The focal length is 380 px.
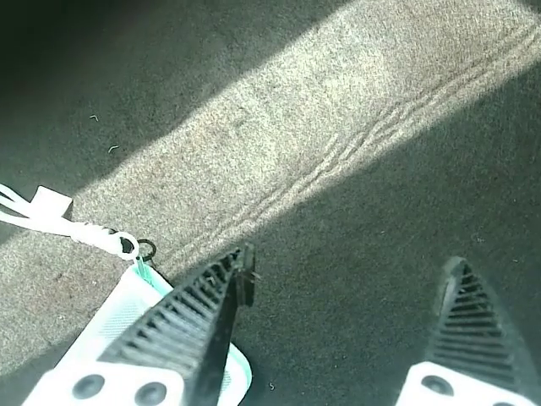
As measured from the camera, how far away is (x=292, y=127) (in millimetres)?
289

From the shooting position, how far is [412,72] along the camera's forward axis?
0.27 m

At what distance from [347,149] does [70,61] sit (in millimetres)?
252

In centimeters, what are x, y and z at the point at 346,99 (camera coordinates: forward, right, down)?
(28.1, 5.9, -7.1)

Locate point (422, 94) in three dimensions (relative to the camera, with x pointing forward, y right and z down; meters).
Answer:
(0.267, 0.108, -0.071)

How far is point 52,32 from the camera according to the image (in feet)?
1.12

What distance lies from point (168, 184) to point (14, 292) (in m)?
0.18

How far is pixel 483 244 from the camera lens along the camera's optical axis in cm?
25.6

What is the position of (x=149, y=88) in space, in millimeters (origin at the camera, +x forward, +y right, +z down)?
(319, -97, -90)

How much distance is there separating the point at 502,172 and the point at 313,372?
0.19 metres

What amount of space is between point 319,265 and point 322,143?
0.09 metres

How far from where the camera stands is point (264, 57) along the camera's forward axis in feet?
0.97

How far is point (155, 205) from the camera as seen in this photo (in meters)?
0.32

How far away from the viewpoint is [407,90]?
0.885ft

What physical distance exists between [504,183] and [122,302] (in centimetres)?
29.6

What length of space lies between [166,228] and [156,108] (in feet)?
0.33

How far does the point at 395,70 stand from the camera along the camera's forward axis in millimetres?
272

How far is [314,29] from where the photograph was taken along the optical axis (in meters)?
0.29
